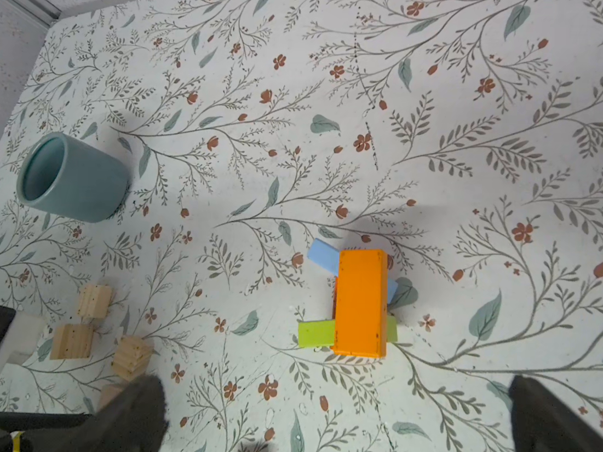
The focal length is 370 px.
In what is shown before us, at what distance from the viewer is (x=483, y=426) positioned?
0.744 ft

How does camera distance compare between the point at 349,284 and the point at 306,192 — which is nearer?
the point at 349,284

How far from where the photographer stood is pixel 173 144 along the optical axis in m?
0.43

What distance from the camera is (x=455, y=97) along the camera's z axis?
0.923 ft

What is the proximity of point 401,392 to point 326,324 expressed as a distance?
70 millimetres

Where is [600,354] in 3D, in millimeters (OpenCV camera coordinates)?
(176, 71, 205)

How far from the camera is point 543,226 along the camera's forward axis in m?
0.23

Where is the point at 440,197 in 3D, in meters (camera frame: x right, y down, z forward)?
(0.107, -0.021, 0.270)

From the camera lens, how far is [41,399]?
42.1 cm

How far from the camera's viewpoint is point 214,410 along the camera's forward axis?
32.1 centimetres

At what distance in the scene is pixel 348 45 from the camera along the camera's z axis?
1.132 feet

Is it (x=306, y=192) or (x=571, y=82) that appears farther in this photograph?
(x=306, y=192)

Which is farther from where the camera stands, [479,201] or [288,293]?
[288,293]

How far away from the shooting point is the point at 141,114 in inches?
18.57

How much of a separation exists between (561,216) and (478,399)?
4.87 inches

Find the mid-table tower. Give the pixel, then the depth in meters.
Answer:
[361, 303], 0.221 meters

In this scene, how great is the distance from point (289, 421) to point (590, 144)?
11.13 inches

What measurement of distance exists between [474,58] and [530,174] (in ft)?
0.34
